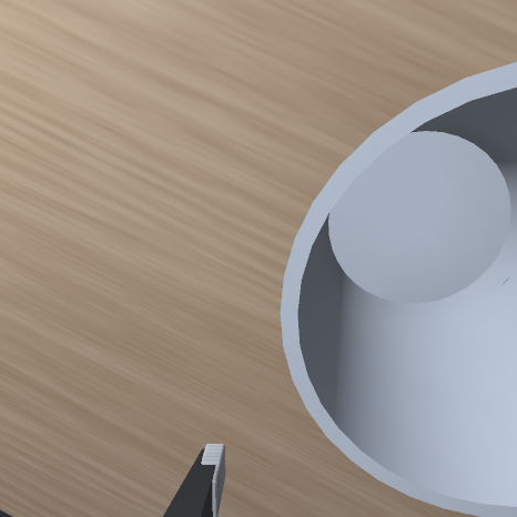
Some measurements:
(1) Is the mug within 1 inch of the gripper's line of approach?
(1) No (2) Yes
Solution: 1
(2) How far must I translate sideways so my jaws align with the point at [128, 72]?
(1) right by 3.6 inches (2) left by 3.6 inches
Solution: 2
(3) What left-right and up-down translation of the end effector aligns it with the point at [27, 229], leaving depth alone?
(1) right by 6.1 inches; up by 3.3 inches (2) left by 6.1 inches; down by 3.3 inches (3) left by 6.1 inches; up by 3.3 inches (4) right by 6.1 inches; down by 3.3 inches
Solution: 3
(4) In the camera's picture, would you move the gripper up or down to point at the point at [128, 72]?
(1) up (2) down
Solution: 1
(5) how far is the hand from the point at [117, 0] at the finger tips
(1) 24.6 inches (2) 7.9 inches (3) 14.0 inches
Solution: 2
